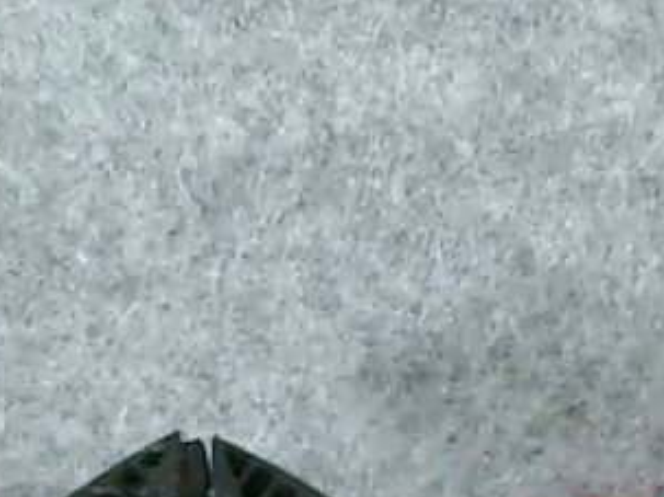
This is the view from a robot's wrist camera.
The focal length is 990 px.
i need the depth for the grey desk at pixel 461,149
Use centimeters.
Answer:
About 16.2 centimeters
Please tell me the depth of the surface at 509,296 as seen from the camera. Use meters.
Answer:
About 0.162 meters
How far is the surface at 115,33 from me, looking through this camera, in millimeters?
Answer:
About 160 millimeters
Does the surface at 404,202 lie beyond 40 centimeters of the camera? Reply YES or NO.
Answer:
NO
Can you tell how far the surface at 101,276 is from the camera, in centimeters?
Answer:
About 15.9 centimeters
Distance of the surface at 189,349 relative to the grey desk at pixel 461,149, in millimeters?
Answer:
About 54 millimeters
